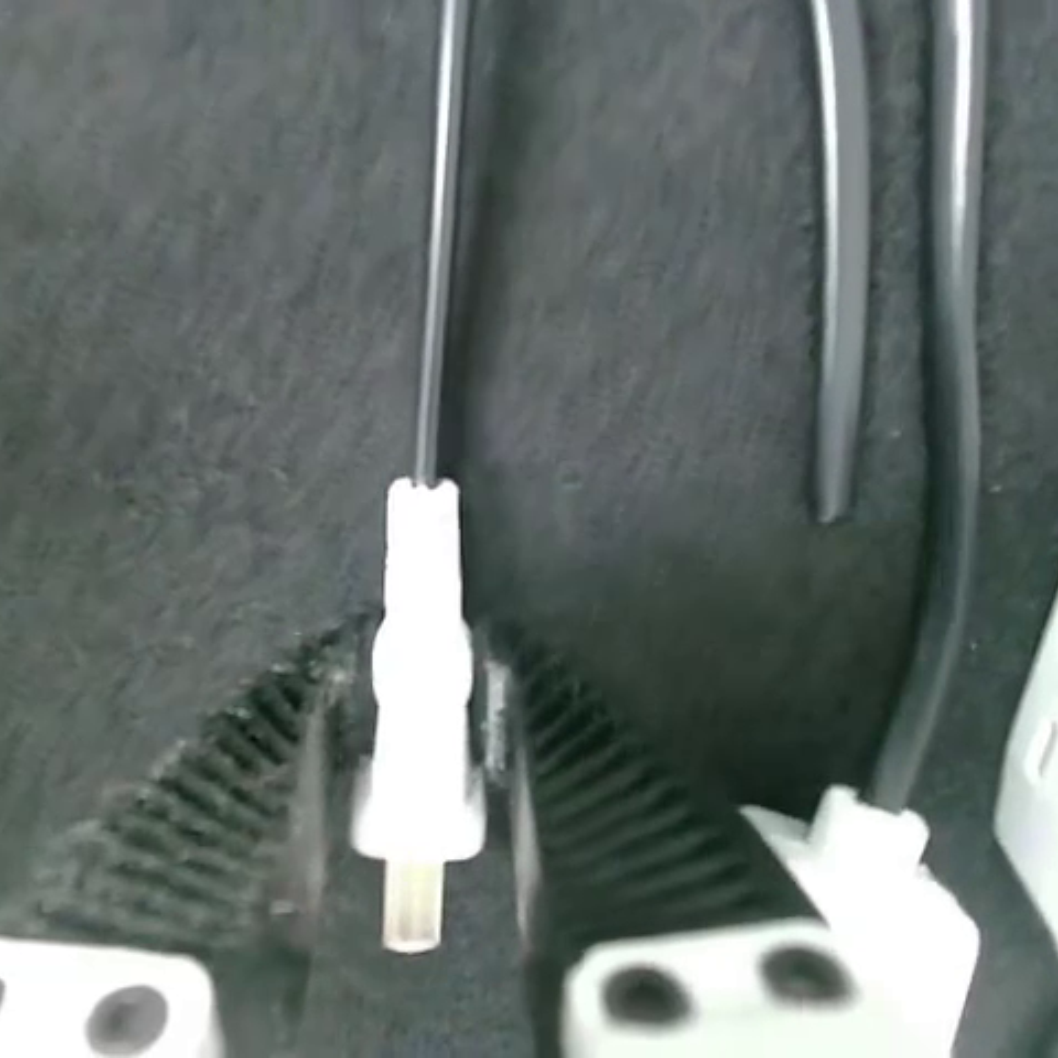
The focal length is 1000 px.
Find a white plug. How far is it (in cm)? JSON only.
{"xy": [417, 821], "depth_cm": 11.6}
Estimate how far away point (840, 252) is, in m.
0.100
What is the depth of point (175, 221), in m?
0.104
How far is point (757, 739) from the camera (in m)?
0.121
